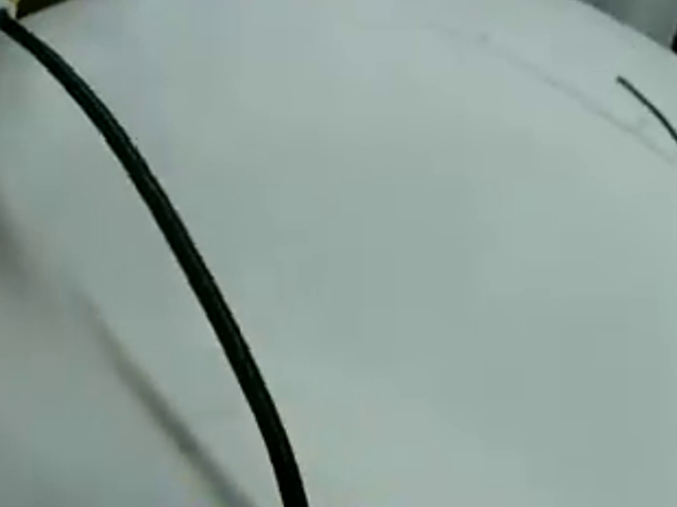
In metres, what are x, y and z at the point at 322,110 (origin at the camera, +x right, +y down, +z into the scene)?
(-0.010, -0.105, 0.328)

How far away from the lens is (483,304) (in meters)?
0.22

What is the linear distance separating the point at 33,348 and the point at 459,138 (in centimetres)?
29.6

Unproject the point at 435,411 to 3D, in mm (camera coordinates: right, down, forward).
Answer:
(40, 63, 176)

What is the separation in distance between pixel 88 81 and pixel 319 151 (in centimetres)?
23.4

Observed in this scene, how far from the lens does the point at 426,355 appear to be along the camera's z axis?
194mm

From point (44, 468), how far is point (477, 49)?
20.98 inches

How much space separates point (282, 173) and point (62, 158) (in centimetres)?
15.2

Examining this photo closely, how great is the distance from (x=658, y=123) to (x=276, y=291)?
50.1cm

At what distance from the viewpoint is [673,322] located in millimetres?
225

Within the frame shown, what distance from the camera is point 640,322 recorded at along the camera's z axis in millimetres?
222

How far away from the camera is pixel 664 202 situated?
0.32 meters

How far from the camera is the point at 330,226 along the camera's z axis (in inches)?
9.52

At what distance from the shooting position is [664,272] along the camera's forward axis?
0.836ft

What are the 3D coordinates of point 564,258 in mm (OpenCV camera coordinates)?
(132, 1, 247)

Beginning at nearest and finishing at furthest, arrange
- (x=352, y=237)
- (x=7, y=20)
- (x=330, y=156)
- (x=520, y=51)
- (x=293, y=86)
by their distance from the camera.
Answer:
(x=7, y=20) < (x=352, y=237) < (x=330, y=156) < (x=293, y=86) < (x=520, y=51)

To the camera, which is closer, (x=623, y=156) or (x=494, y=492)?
(x=494, y=492)

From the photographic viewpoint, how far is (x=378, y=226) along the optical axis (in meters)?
0.25

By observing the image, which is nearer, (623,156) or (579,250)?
(579,250)

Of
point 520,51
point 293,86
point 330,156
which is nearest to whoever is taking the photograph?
point 330,156

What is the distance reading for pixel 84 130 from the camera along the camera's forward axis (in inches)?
11.52

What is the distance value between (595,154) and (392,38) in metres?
0.24
